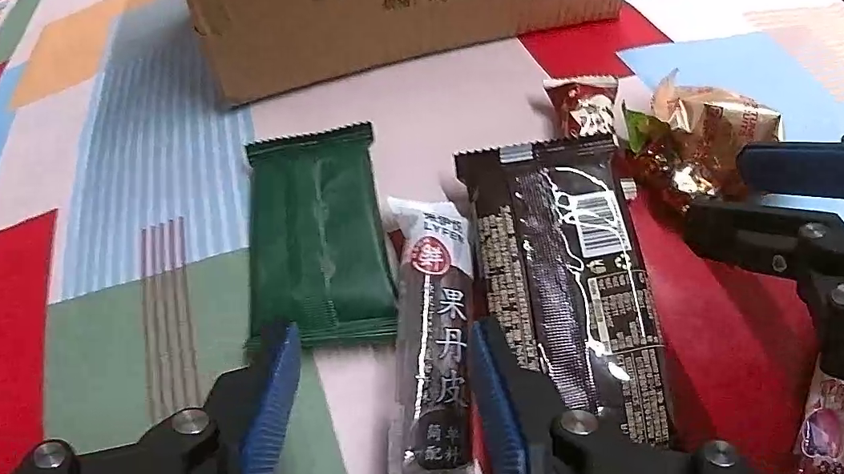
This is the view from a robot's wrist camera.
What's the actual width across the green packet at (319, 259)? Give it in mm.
Somewhere near 49mm.

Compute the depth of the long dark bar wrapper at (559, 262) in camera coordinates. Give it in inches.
Around 5.8in.

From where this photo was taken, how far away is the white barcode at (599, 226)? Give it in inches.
Estimated at 5.9in.

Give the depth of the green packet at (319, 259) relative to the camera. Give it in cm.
I'd say 16.7cm.

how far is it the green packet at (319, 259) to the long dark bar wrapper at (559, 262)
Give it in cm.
Looks like 8.0cm.

